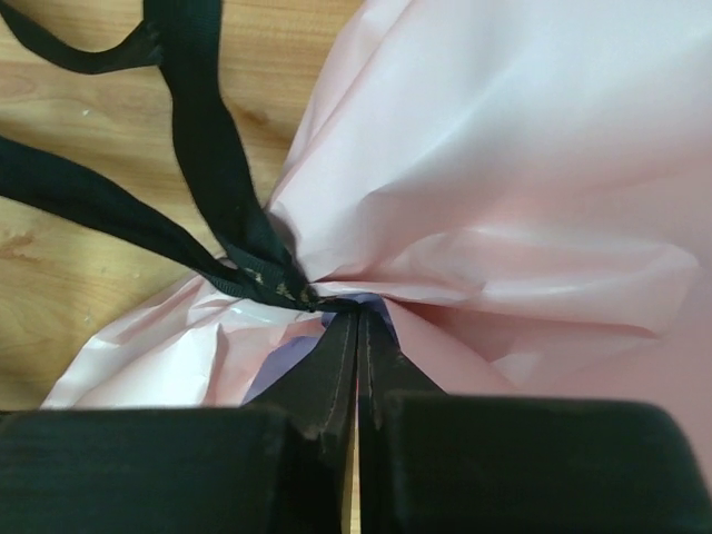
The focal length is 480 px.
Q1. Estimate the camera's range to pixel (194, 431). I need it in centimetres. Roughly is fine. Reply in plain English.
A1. 3 centimetres from the camera.

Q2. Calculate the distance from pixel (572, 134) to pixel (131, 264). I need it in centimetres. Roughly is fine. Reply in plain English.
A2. My estimate is 17 centimetres.

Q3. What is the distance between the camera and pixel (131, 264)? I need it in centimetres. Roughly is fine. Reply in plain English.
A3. 18 centimetres from the camera.

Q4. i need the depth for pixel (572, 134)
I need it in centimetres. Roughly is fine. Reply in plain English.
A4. Depth: 17 centimetres.

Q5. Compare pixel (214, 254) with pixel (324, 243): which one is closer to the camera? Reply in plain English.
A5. That's pixel (324, 243).

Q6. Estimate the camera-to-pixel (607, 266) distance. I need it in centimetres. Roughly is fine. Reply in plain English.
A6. 18 centimetres.

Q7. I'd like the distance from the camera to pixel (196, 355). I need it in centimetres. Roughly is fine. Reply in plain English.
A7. Roughly 16 centimetres.

